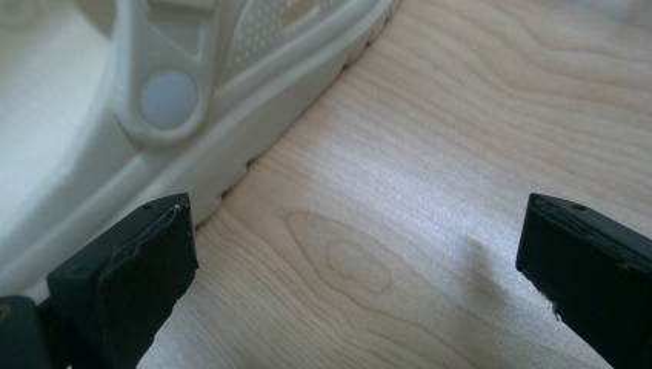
What's the depth of the spot at (x=257, y=29) in this frame in mm?

Approx. 109 mm.

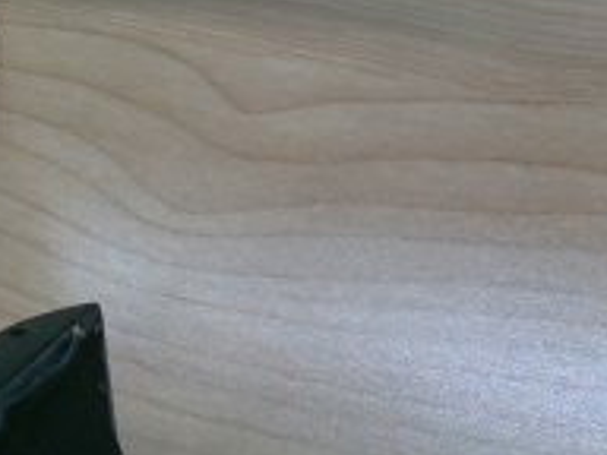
What's the depth of the spot at (x=557, y=314) in this frame in mm?

Approx. 109 mm.

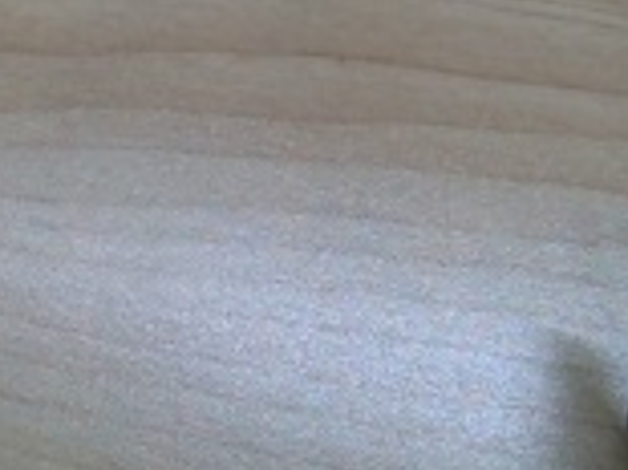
What's the depth of the spot at (x=14, y=135) in this frame in mm?

Approx. 122 mm.

